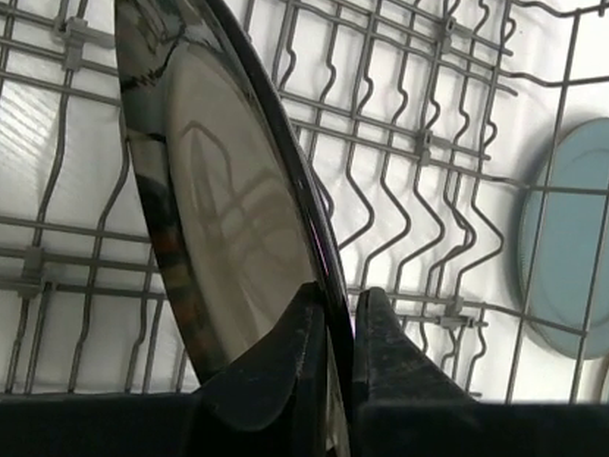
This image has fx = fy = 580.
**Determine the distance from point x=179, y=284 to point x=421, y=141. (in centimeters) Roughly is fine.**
~22 centimeters

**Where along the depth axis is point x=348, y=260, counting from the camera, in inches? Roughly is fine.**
~15 inches

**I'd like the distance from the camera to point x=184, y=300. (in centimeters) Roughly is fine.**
~27 centimeters

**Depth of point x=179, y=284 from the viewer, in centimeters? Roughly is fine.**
~27 centimeters

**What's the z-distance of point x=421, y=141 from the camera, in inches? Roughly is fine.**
~16 inches

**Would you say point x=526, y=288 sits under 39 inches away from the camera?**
yes

